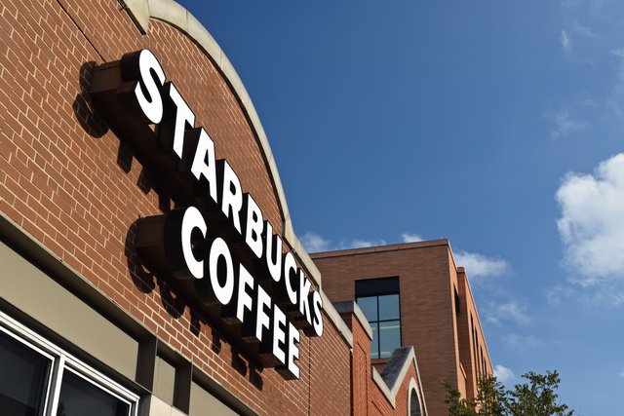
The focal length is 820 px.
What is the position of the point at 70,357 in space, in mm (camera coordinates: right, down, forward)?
(-2160, 1335, 7312)

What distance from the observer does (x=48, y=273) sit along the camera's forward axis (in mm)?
7160

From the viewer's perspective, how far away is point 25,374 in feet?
22.0

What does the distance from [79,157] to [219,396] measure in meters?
4.01

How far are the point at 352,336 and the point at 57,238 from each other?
11091 mm

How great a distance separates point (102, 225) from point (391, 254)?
113 feet

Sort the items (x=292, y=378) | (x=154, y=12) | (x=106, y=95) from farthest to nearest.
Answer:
(x=292, y=378), (x=154, y=12), (x=106, y=95)

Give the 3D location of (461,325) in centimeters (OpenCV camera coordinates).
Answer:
(777, 613, 4244)

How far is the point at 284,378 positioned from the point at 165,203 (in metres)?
4.24

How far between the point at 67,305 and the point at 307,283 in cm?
639

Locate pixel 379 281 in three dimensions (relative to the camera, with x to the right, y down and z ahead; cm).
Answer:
(341, 367, 4106)

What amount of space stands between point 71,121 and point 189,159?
1.79 metres

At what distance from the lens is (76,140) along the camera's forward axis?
779 centimetres

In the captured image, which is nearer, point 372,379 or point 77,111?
point 77,111

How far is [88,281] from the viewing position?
7551 millimetres

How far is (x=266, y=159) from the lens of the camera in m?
13.3

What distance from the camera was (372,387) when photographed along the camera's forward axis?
1933 cm

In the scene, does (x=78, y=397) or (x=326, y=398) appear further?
(x=326, y=398)

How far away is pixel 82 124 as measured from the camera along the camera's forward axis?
794cm

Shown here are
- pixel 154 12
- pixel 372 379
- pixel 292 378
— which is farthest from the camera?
pixel 372 379

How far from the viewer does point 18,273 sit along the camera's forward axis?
22.1 ft

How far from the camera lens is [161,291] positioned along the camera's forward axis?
29.8ft

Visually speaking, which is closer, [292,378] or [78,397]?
[78,397]
